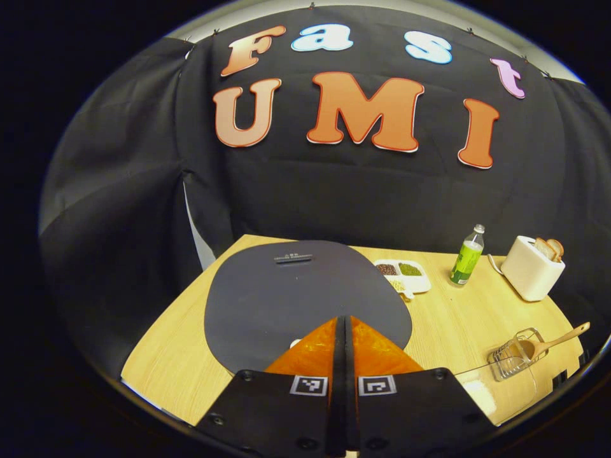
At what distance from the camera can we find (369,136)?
0.57 metres

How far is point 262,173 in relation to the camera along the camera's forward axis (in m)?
0.76

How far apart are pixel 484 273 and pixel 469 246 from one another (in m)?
0.22

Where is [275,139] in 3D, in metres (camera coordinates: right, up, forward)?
(-0.121, 0.369, 0.678)

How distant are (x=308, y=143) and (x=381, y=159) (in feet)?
0.84

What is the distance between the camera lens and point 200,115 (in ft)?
2.40

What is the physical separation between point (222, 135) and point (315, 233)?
0.63 meters

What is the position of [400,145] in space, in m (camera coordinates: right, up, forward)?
(0.293, 0.312, 0.552)

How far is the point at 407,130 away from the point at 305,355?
69.4 centimetres

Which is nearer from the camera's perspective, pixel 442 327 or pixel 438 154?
pixel 442 327

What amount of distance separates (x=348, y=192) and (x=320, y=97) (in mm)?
401

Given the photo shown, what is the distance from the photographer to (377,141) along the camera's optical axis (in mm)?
570

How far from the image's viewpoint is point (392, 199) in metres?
0.64

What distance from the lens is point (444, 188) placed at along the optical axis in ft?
1.85

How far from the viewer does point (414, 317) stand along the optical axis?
360 mm

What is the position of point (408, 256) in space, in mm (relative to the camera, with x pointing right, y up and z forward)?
(353, -110, 629)

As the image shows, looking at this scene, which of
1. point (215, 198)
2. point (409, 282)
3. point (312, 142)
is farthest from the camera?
point (215, 198)

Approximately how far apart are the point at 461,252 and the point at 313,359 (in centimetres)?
54.5

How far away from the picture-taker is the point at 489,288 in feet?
1.30

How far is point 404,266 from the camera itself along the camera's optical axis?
1.822ft

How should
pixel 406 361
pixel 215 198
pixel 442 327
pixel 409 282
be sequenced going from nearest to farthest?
pixel 406 361 → pixel 442 327 → pixel 409 282 → pixel 215 198

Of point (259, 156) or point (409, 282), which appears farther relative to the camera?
point (259, 156)

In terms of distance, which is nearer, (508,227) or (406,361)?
(406,361)
